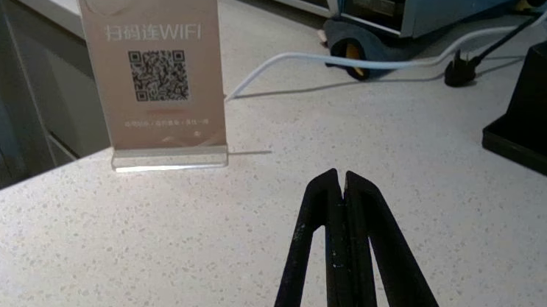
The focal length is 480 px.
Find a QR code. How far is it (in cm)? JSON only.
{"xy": [157, 65], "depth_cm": 38.1}
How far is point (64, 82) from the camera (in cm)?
95.1
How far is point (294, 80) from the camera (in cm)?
55.8
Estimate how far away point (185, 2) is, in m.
0.35
